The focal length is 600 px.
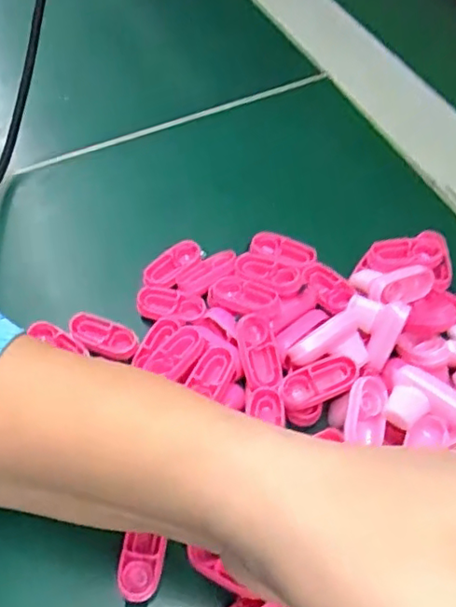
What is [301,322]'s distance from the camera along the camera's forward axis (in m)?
0.283

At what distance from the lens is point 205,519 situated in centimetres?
15.1

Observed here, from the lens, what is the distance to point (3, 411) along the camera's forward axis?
17.5 cm

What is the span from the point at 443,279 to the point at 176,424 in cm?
18.7

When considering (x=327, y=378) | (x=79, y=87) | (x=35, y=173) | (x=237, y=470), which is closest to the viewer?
(x=237, y=470)

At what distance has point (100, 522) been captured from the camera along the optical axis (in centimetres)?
18.7

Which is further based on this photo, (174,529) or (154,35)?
(154,35)

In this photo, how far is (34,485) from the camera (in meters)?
0.182

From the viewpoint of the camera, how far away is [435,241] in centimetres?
29.8

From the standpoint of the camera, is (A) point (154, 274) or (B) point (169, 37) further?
(B) point (169, 37)

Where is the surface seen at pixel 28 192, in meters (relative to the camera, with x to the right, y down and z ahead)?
(-0.119, -0.066, 0.355)

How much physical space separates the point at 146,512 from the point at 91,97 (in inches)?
19.64

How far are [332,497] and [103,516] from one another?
78 millimetres

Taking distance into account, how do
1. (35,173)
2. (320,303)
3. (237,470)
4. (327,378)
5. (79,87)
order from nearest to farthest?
(237,470)
(327,378)
(320,303)
(35,173)
(79,87)

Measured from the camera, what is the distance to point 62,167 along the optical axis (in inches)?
14.15

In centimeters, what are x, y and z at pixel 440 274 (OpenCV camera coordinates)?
(10.1, -1.4, 29.8)

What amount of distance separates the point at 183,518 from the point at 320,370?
11.4cm

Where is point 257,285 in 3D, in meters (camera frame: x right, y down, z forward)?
(0.014, -0.008, 0.281)

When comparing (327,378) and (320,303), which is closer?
(327,378)

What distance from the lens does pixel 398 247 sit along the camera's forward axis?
29.7 cm

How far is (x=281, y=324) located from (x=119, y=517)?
12.9 centimetres

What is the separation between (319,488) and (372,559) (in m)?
0.019

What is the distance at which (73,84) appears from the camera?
568 millimetres
